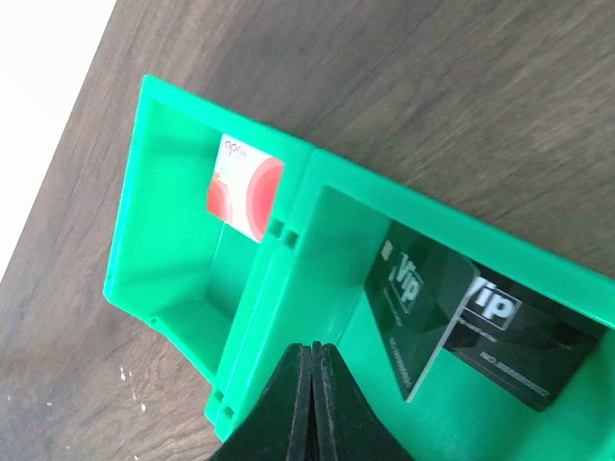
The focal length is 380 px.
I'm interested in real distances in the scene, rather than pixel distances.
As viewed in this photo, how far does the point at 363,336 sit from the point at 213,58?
226 millimetres

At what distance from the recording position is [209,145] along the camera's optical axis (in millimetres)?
235

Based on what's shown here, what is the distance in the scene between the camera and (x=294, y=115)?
9.36 inches

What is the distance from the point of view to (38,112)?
417 mm

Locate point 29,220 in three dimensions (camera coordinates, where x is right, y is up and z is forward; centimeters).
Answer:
(-39.6, 1.4, 53.2)

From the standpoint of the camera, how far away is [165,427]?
1.147ft

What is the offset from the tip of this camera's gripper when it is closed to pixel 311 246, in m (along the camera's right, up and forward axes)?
(0.001, 0.028, 0.049)

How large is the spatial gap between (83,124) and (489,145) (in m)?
0.42

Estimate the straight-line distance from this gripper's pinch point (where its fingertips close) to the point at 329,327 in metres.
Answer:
0.10

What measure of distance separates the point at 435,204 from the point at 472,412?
126 millimetres

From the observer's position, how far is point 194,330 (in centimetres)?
26.3

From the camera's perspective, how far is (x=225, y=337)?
265mm

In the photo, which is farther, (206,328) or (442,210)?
(206,328)

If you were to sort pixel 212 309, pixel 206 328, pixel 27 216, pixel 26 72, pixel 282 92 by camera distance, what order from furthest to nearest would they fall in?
pixel 27 216 → pixel 26 72 → pixel 212 309 → pixel 206 328 → pixel 282 92

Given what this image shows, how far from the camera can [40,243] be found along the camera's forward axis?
51.0 cm

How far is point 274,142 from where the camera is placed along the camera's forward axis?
145 mm

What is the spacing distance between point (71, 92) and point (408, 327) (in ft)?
1.48

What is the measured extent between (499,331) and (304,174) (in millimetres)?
106

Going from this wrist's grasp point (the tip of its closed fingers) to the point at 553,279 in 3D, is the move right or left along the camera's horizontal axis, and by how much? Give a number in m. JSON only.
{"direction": "right", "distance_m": 0.061}

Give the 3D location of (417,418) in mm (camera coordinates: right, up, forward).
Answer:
(59, -100, 198)

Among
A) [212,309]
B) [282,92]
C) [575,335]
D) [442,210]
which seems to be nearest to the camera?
[442,210]

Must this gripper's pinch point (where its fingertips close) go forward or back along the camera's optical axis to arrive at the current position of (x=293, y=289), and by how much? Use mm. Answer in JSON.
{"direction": "forward", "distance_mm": 53}

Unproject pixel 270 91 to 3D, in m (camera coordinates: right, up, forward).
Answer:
(-0.023, 0.092, 0.249)

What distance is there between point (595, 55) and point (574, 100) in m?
0.02

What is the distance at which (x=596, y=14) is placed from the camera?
0.483ft

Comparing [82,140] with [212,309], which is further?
[82,140]
